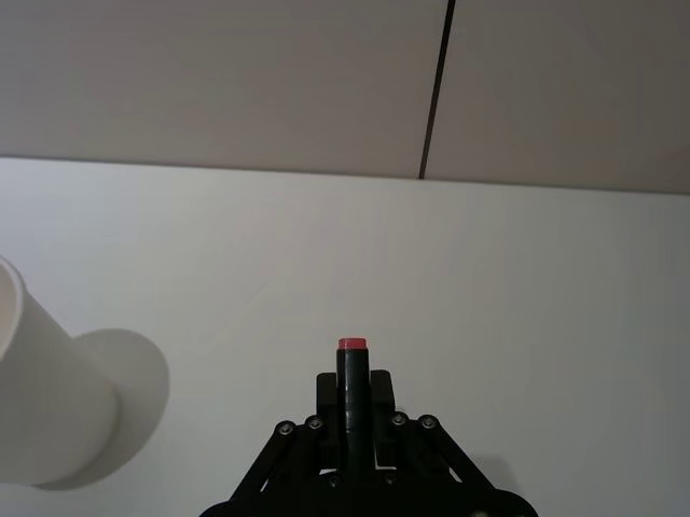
the spot at (312, 470) depth from viewpoint: 12.6cm
distance from camera to the spot at (603, 102): 28.3cm
estimated 3D distance, the spot at (69, 320) to the spot at (130, 419): 9.2cm
the spot at (192, 164) distance from lens: 37.2cm
